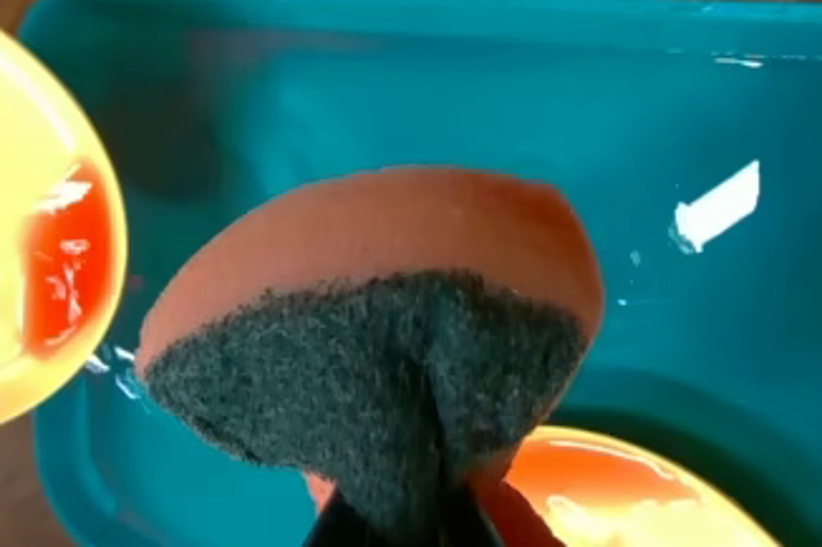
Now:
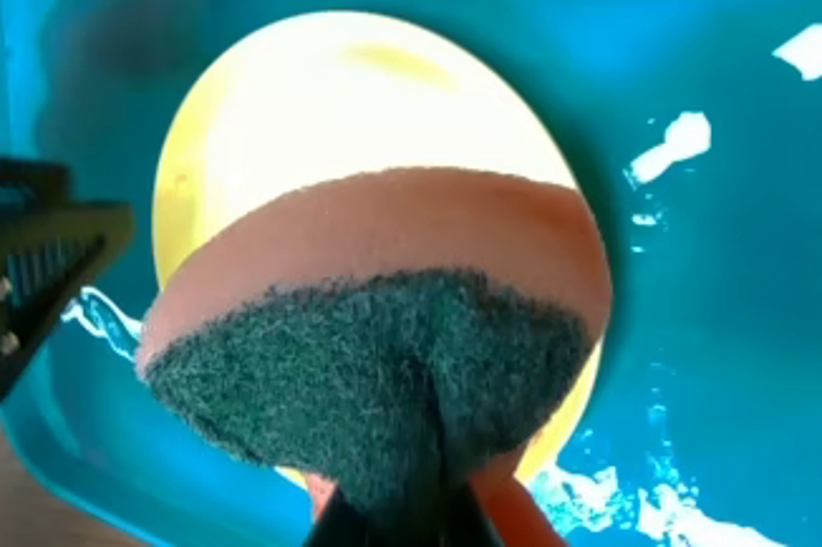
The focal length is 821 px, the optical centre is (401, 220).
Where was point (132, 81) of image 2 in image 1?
[167, 166]
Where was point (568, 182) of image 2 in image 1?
hidden
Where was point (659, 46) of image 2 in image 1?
[639, 143]
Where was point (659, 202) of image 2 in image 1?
[643, 287]
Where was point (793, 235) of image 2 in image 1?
[767, 320]
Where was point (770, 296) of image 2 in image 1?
[749, 377]
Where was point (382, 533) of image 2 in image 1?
on the gripper
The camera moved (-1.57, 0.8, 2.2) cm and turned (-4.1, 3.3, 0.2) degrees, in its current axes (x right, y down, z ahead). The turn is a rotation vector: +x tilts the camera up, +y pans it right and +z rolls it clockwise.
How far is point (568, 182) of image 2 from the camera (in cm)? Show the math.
In image 1: hidden, so can't triangulate
Estimated depth ≈ 26.2 cm
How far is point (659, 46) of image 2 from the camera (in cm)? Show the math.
In image 1: (639, 143)
Lens distortion: small
Without the rotation = (639, 143) rotated by (4.1, -3.3, -0.2) degrees = (590, 84)
Shift in x = 590 − 659 = -69 px
Pixels from centre = 590 − 401 = 189 px
Depth = (focal length × move right − pixels from centre × move ahead) / shift = (821 × (-1.57) − 189 × 2.2) / (-69) = (-1288.97 − 415.8) / (-69) = -1704.77 / (-69) = 24.7 cm
